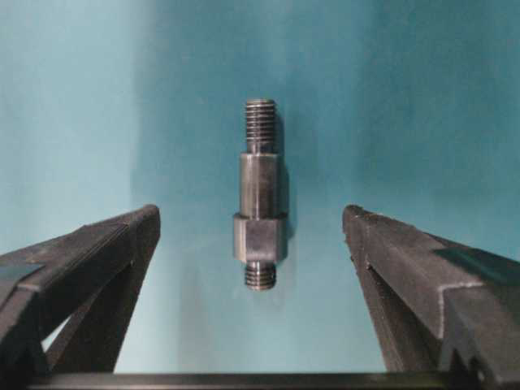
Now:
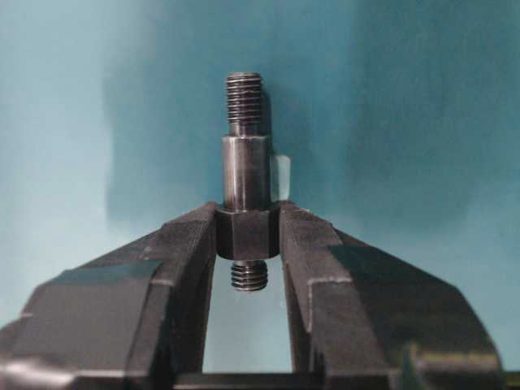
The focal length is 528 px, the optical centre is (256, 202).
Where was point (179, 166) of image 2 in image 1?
[182, 174]
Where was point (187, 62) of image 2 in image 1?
[187, 79]
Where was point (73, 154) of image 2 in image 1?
[85, 167]
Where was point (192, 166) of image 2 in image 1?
[195, 173]
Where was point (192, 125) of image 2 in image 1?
[193, 136]
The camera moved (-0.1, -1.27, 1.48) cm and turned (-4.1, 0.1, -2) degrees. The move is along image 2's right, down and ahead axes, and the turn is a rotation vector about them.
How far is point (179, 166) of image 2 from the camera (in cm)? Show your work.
In image 1: (182, 174)
Lens distortion: small
Without the rotation = (182, 174) rotated by (4.1, -0.1, 2) degrees = (182, 133)
Disparity in y = 133 − 166 = -33 px
Pixels from centre = 133 − 202 = -69 px
Depth = (focal length × move down − pixels from centre × move ahead) / disparity = (528 × (-1.27) − (-69) × 1.48) / (-33) = (-670.56 − (-102.12)) / (-33) = -568.44 / (-33) = 17.2 cm
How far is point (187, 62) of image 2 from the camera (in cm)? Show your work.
In image 1: (187, 79)
Lens distortion: small
Without the rotation = (187, 79) rotated by (4.1, -0.1, 2) degrees = (190, 36)
Disparity in y = 36 − 62 = -26 px
Pixels from centre = 36 − 202 = -166 px
Depth = (focal length × move down − pixels from centre × move ahead) / disparity = (528 × (-1.27) − (-166) × 1.48) / (-26) = (-670.56 − (-245.68)) / (-26) = -424.88 / (-26) = 16.3 cm
